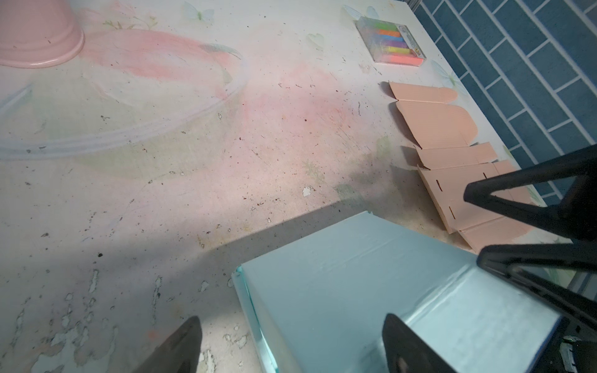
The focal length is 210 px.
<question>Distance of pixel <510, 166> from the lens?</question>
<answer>The camera depth at pixel <510, 166> is 17.4 inches.</answer>
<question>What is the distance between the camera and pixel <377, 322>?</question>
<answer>Looking through the camera, pixel <377, 322> is about 4.4 inches away.</answer>
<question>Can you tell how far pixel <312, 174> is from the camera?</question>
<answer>Along the camera's viewing axis, pixel <312, 174> is 10.8 inches out.</answer>
